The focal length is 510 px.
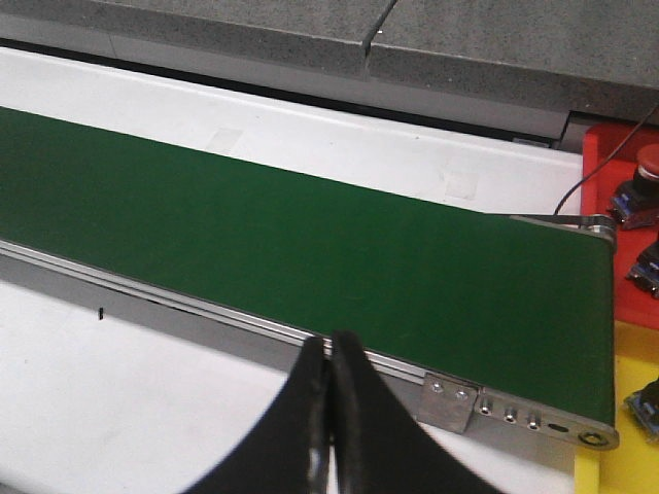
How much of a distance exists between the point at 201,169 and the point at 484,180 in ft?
0.961

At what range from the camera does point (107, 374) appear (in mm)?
404

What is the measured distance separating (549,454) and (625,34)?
1.449 feet

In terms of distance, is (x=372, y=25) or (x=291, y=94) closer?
(x=372, y=25)

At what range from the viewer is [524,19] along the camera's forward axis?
1.870 ft

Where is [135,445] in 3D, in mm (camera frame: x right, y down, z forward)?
(-136, 150, 365)

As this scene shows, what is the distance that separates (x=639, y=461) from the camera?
348 mm

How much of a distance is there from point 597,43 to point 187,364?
511mm

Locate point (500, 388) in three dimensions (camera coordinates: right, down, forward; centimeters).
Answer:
(10.7, 9.4, 31.4)

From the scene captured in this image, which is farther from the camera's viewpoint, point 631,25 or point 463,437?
point 631,25

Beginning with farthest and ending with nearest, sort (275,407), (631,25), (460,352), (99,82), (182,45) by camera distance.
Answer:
(99,82)
(182,45)
(631,25)
(460,352)
(275,407)

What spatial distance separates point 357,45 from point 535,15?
0.206 metres

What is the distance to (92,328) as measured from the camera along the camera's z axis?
43.4 centimetres

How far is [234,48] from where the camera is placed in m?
0.609

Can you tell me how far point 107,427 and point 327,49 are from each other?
1.403 feet

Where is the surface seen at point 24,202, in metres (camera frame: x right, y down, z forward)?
(-0.257, -0.028, 0.436)

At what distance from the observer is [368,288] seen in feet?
1.202

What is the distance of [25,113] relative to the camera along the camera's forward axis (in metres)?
0.521

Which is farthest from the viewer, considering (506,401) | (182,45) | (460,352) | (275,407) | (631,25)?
(182,45)

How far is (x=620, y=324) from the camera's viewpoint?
1.274 feet

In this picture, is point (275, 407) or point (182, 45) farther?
point (182, 45)

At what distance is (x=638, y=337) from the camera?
38.9cm

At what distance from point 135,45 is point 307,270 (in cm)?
46.5
